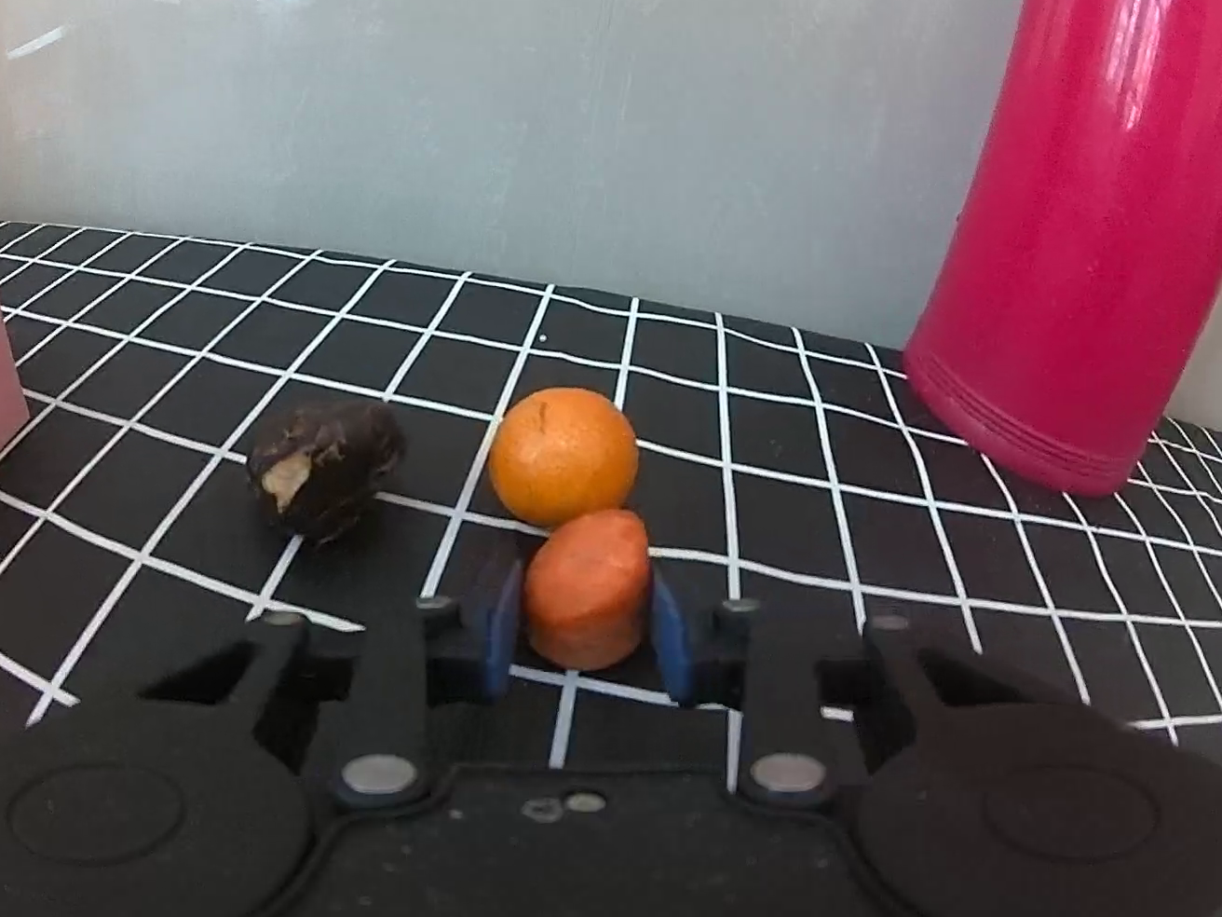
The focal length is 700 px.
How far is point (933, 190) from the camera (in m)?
0.30
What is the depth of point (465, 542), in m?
0.18
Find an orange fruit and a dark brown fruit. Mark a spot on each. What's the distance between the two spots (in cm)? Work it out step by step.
Orange fruit: at (564, 456), depth ≈ 16.7 cm
Dark brown fruit: at (316, 465), depth ≈ 15.5 cm
Gap in the image plane ≈ 5.9 cm
Depth gap = 16.7 − 15.5 = 1.2 cm
Total distance = √(gap in the image plane² + depth gap²) = √(5.9² + 1.2²) = 6.0 cm
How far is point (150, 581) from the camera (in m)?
0.15
